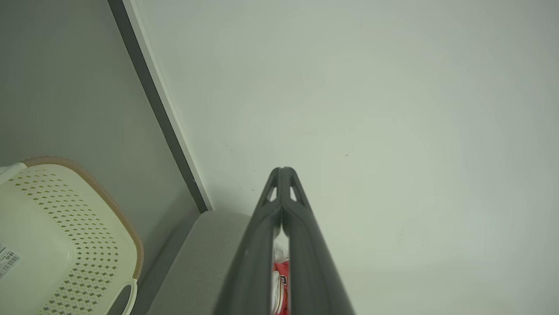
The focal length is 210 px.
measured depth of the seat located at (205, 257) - 601 mm
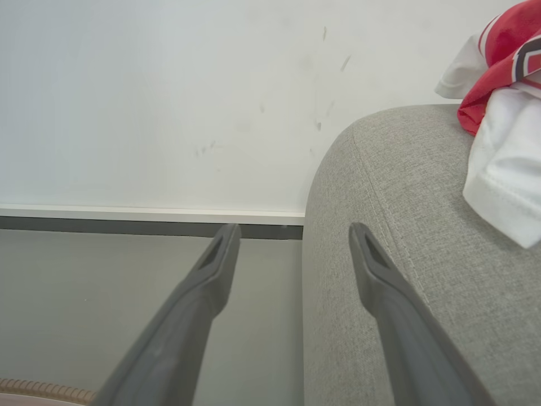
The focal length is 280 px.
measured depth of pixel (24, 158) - 539 mm
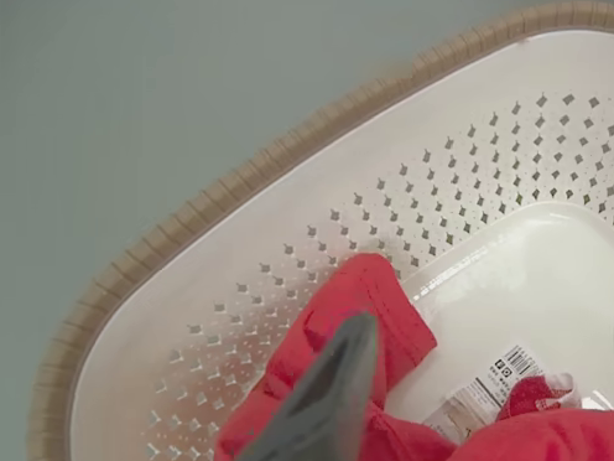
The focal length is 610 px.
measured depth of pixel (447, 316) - 353 mm
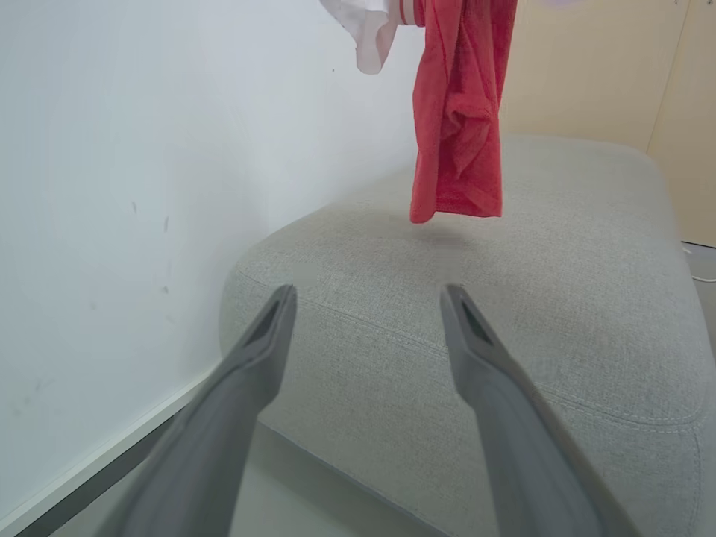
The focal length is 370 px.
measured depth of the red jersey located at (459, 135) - 362 mm
